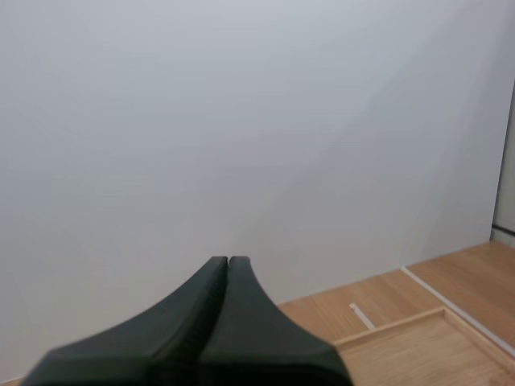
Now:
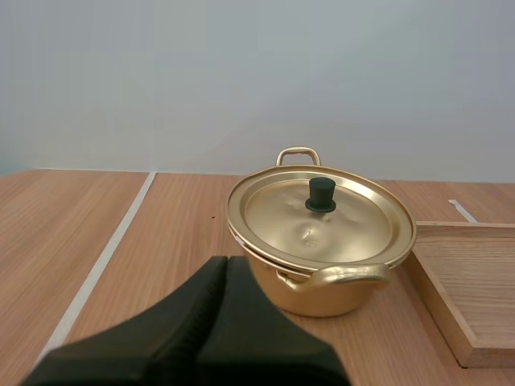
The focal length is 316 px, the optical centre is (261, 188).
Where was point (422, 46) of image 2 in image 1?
[297, 210]
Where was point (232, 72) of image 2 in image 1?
[165, 263]
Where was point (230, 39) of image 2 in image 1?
[158, 243]
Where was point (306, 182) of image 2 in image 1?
hidden
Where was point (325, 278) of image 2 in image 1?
out of view
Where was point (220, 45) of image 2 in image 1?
[151, 249]
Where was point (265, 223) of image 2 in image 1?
out of view
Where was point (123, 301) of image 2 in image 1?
out of view
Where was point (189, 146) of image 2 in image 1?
hidden
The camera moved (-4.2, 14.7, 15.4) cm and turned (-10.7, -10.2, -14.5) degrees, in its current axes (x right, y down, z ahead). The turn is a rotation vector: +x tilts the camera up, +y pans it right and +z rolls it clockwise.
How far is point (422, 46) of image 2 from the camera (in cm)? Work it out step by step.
In image 1: (297, 210)
Lens distortion: small
Without the rotation = (297, 210) rotated by (10.7, 10.2, 14.5) degrees = (356, 167)
Shift in y = 167 - 46 = 121 px
Pixels from centre = 167 - 188 = -21 px
Depth = (focal length * move down - pixels from centre * move ahead) / shift = (316 * 14.7 - (-21) * 15.4) / 121 = (4645.2 - (-323.4)) / 121 = 4968.6 / 121 = 41.1 cm
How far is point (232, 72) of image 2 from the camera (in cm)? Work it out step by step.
In image 1: (165, 263)
Lens distortion: small
Without the rotation = (165, 263) rotated by (10.7, 10.2, 14.5) degrees = (217, 184)
Shift in y = 184 - 72 = 112 px
Pixels from centre = 184 - 188 = -4 px
Depth = (focal length * move down - pixels from centre * move ahead) / shift = (316 * 14.7 - (-4) * 15.4) / 112 = (4645.2 - (-61.6)) / 112 = 4706.8 / 112 = 42.0 cm
